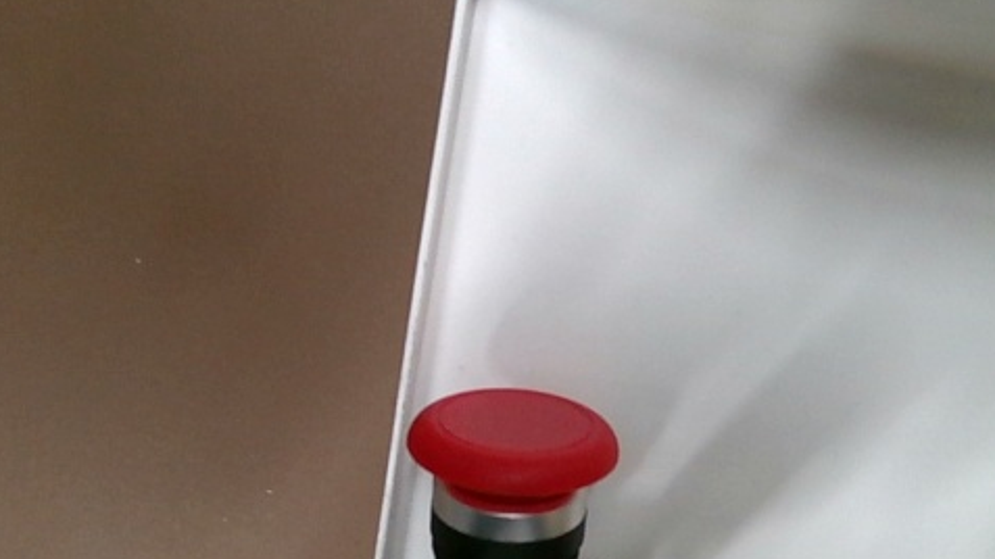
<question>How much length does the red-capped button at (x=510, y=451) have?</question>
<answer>36mm</answer>
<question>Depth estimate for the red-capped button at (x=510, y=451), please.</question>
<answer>136mm</answer>
